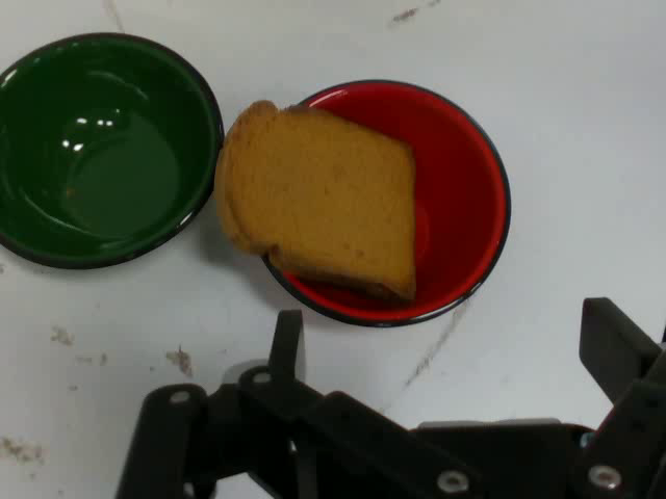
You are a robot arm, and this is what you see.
farther from lens, the red bowl located at [463, 199] or point [512, 90]	Point [512, 90]
distance camera to the green bowl located at [99, 146]	15 in
front-most of point [103, 251], point [251, 61]	Point [103, 251]
